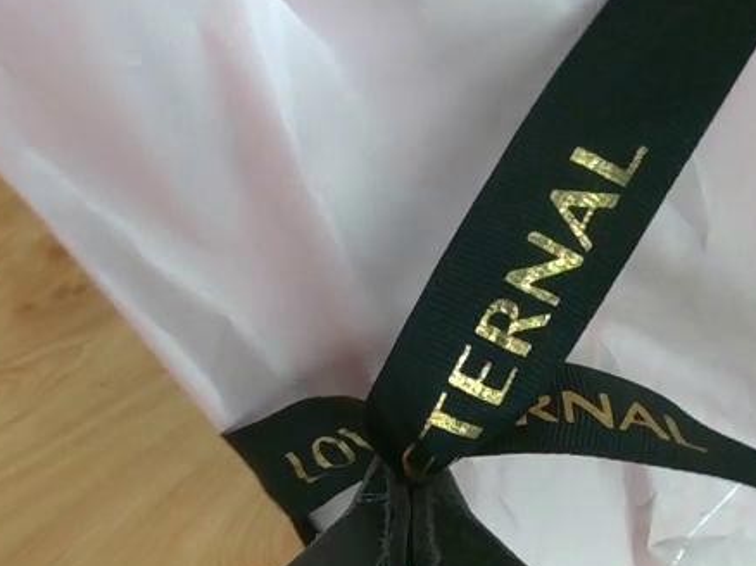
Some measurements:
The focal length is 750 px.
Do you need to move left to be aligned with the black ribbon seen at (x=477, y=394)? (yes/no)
No
